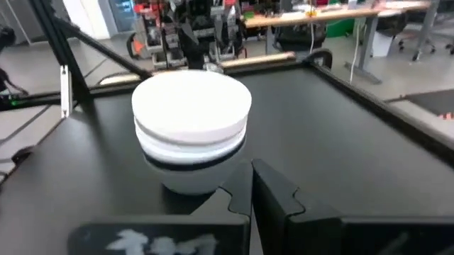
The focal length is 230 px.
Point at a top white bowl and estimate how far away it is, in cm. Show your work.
Pixel: (191, 103)
Endpoints: (133, 107), (250, 107)
Span in pixels = 250 − 133 = 117 px
True span ≈ 15.7 cm
Depth = focal length × true span ÷ span in pixels = 230 × 15.7 ÷ 117 = 30.9 cm
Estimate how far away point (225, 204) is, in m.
0.063
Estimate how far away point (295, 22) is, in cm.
233.8
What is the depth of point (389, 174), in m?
0.351
